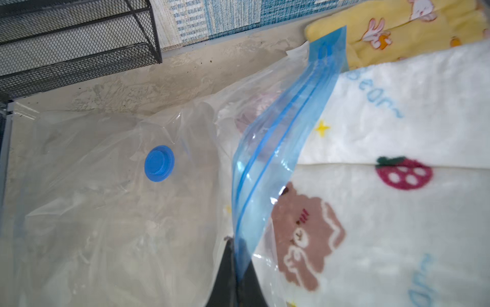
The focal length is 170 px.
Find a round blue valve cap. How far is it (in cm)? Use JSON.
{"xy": [160, 160], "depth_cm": 30.1}
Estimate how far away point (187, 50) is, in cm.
38.7
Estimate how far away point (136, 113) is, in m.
0.350
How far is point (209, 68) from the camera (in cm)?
37.0
